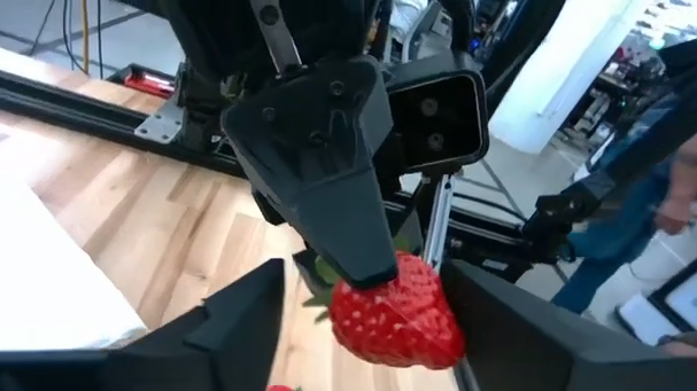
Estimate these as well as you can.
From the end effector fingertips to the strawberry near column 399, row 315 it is 0.9in.
